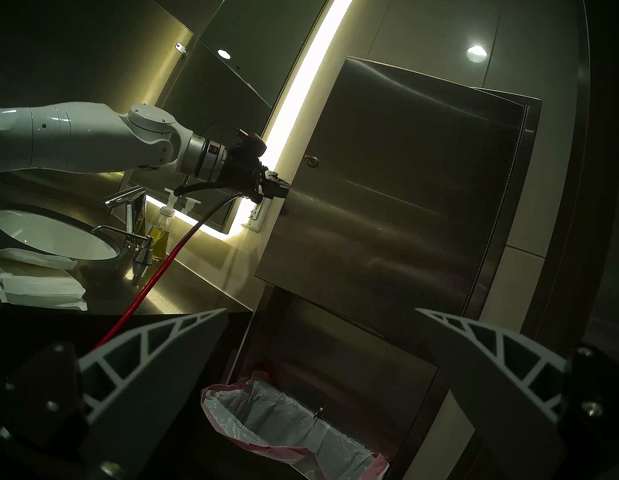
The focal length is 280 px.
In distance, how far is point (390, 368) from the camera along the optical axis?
0.521 m

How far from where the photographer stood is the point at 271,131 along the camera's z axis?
2.378 feet

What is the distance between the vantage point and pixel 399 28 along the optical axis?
630mm

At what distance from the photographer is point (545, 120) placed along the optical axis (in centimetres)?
44.0

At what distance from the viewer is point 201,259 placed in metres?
0.799

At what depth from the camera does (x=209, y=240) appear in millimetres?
798

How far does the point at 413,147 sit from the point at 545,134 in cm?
25.6

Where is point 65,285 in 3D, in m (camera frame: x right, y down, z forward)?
(-0.343, 0.064, 0.344)

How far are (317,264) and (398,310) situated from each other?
7.02 inches

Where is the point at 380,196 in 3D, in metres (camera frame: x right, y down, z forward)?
(0.141, -0.087, 0.543)

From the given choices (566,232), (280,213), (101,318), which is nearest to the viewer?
(566,232)

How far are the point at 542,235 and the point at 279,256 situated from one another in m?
0.496

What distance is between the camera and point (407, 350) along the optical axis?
0.484 metres

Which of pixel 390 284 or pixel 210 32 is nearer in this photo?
pixel 390 284

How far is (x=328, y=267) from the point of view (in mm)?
548

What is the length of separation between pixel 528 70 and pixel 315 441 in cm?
94.1

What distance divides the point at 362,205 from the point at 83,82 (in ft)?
3.956

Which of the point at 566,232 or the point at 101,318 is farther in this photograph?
the point at 101,318

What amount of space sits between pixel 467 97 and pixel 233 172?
0.484 metres

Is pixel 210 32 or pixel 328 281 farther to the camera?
pixel 210 32

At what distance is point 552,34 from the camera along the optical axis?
1.458ft

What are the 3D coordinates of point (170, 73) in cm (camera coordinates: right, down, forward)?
(-63.6, -75.3, 115.2)

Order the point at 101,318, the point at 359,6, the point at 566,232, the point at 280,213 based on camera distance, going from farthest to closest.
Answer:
the point at 359,6
the point at 280,213
the point at 101,318
the point at 566,232
